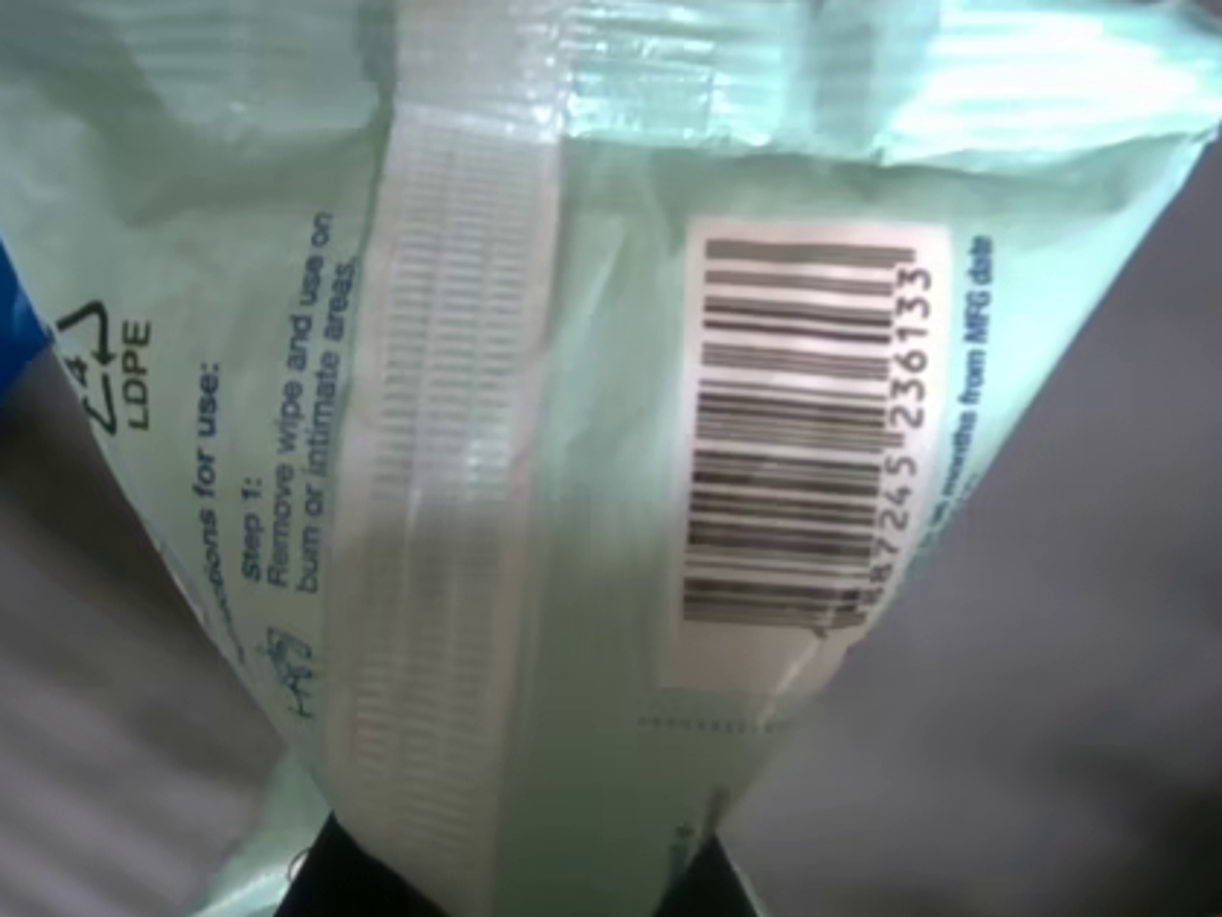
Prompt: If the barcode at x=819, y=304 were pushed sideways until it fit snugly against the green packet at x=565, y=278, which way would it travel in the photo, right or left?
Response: Left

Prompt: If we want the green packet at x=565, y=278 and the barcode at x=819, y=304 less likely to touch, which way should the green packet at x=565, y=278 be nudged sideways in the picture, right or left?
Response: Left

